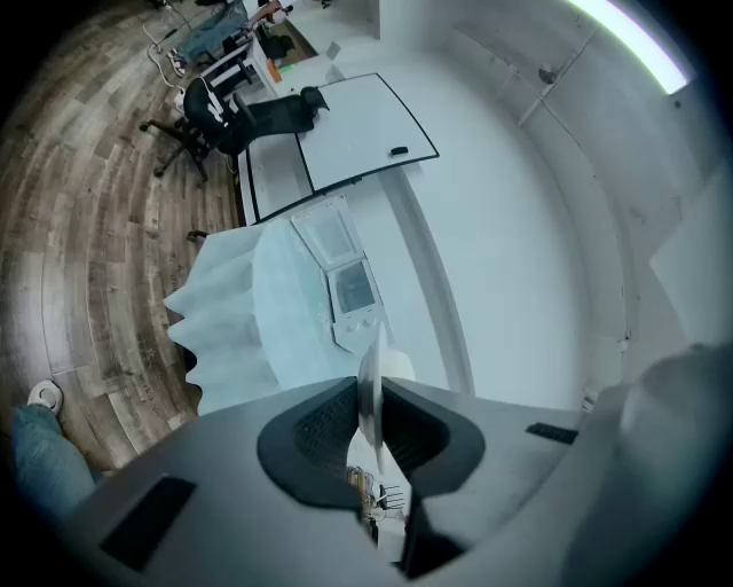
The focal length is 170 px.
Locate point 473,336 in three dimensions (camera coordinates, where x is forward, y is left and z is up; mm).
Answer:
(1134, -785, -315)

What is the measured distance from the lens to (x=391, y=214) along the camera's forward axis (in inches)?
50.75

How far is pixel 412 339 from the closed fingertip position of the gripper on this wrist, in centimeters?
128.2

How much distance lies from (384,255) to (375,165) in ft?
2.096

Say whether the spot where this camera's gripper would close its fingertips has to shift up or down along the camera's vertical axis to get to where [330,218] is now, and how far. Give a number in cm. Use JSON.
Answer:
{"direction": "up", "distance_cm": 39.0}

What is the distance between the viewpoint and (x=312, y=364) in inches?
19.58

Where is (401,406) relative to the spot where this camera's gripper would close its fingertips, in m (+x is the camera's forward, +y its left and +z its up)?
(-0.032, -0.010, -0.004)

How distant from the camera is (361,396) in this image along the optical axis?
0.328 ft

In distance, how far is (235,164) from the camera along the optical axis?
142.3 centimetres

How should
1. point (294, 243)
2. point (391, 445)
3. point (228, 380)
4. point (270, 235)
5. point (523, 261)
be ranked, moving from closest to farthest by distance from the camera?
point (391, 445)
point (228, 380)
point (270, 235)
point (294, 243)
point (523, 261)

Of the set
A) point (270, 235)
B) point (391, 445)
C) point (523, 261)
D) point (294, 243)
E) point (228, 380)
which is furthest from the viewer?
point (523, 261)

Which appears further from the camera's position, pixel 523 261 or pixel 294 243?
pixel 523 261

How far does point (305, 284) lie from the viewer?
661mm

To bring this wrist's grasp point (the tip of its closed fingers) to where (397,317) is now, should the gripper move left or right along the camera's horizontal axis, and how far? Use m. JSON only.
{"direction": "right", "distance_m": 0.233}

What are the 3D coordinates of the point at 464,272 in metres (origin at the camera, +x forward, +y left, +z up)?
(1.132, -0.696, 0.152)

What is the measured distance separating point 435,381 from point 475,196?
1519 mm

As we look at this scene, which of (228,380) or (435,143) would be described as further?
(435,143)

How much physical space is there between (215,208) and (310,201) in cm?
88.7

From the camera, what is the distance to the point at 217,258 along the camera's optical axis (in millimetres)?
390

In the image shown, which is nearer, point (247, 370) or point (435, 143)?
point (247, 370)

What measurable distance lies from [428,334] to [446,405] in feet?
4.403

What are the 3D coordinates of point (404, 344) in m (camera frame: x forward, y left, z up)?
(1.306, -0.299, -0.399)

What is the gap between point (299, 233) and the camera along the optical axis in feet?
2.477

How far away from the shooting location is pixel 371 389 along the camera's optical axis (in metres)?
0.095

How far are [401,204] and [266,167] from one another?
1.421m

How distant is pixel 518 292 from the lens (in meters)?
1.109

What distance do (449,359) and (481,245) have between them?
0.926 m
